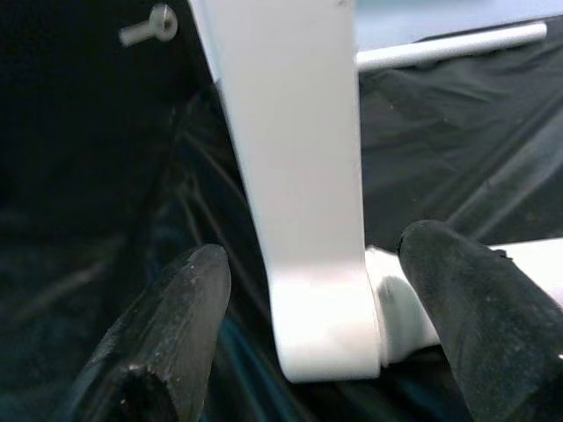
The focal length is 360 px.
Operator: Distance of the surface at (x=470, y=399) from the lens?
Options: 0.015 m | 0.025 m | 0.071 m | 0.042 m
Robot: 0.071 m
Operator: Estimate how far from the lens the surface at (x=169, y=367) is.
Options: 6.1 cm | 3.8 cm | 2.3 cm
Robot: 6.1 cm
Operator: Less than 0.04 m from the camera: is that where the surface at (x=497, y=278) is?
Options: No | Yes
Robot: No
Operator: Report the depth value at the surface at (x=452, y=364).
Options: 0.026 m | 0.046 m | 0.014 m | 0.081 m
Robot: 0.081 m
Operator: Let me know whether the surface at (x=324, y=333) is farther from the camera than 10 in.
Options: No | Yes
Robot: No
